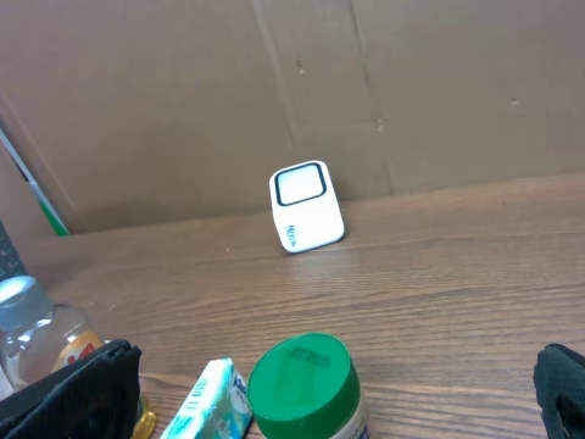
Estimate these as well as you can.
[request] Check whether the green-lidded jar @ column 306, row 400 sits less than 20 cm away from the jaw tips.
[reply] yes
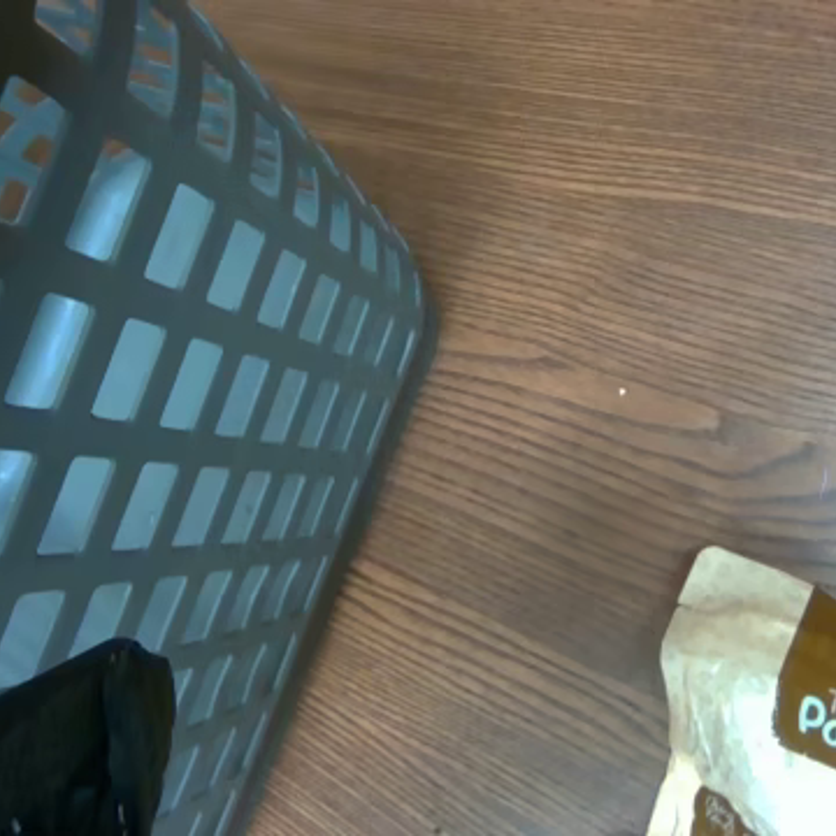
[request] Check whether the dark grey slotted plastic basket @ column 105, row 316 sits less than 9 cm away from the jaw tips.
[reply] no
